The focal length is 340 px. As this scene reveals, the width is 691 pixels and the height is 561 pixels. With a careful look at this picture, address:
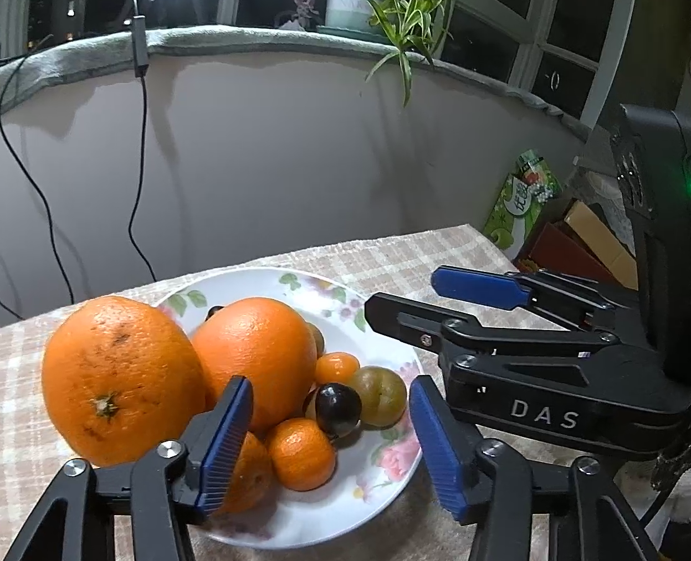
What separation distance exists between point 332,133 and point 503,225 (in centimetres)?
51.2

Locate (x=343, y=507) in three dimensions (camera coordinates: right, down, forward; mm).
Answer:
(0, 104, 132)

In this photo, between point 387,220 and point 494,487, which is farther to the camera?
point 387,220

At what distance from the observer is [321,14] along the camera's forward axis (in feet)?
2.765

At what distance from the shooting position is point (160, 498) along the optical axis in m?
0.054

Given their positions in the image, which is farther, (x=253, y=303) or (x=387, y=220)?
(x=387, y=220)

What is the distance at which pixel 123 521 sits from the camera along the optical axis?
4.56 inches

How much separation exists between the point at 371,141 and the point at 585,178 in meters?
0.878

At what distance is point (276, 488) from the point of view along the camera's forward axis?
143 mm

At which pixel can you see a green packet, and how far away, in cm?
[521, 198], 69.2 cm

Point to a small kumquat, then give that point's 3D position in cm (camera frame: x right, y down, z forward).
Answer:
[337, 368], at (-0.4, 4.9, 18.4)

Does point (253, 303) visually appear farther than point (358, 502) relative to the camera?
Yes

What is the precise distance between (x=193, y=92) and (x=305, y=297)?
27.1 cm

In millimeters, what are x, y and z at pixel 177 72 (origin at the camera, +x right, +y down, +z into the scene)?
(-176, -225, 282)

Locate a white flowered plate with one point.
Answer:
(383,503)

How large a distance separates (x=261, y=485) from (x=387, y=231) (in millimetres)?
555

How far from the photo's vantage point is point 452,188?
0.649 metres

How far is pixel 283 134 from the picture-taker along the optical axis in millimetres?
404

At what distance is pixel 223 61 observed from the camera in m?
0.301

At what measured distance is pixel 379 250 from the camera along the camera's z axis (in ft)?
1.113

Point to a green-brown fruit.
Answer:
(380, 395)

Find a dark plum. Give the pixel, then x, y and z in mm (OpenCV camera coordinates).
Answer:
[337, 407], at (-4, 58, 148)
